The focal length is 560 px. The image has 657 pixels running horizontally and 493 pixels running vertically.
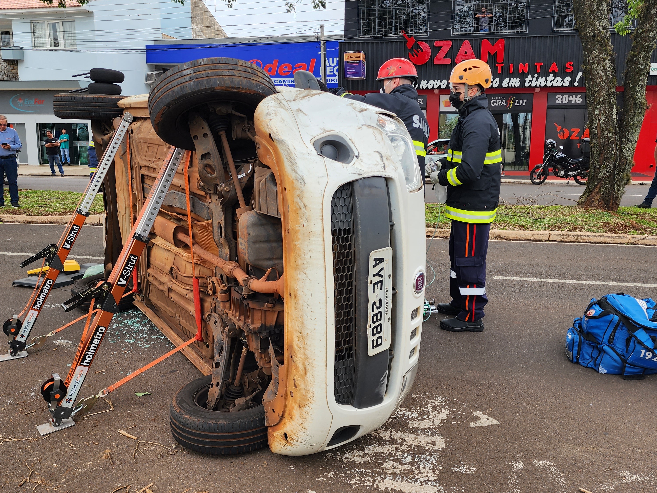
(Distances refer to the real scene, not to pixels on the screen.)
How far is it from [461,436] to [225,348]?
1.35m

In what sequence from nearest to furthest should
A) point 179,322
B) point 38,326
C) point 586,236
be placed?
point 179,322 → point 38,326 → point 586,236

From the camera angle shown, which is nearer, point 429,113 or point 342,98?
point 342,98

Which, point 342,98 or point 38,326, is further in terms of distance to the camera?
point 38,326

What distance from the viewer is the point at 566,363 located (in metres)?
3.98

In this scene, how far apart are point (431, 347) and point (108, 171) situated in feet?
10.2

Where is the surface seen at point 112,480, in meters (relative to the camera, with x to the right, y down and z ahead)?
(-0.99, 1.08, 2.61)

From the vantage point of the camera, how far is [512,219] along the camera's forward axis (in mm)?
9777

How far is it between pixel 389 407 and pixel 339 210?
3.17 ft

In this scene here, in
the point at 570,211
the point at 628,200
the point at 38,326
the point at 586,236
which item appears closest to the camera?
the point at 38,326

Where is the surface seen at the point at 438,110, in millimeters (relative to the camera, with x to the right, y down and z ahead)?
(4917, -6020, 24430)

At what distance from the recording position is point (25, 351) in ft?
13.8

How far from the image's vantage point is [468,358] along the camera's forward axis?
407cm

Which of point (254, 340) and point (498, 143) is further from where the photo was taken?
point (498, 143)

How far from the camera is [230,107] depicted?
2765 millimetres

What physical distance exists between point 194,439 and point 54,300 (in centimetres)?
359

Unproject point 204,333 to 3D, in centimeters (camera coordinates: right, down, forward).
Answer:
(-76, 53, 346)

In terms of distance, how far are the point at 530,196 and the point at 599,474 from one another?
1299 centimetres

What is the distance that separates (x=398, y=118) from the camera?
2834 millimetres

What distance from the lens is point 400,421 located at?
10.3ft

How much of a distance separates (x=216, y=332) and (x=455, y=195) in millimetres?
2436

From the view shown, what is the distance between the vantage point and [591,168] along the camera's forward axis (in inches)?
416

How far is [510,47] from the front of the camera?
23.0 meters
